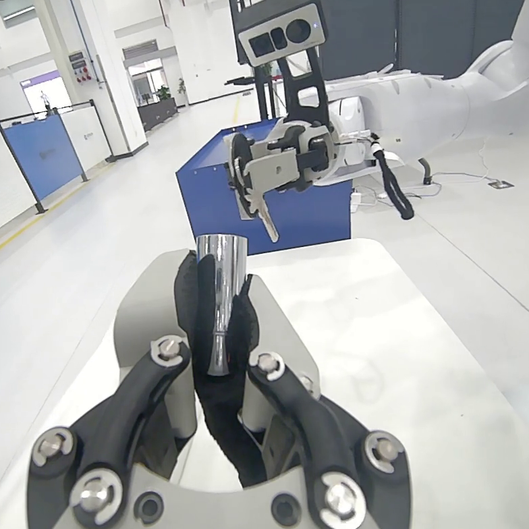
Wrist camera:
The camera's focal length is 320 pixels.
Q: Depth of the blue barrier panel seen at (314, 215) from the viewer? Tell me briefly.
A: 30.7 inches from the camera.
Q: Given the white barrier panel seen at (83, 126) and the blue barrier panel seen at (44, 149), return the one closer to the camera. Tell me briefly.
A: The blue barrier panel sits closer.
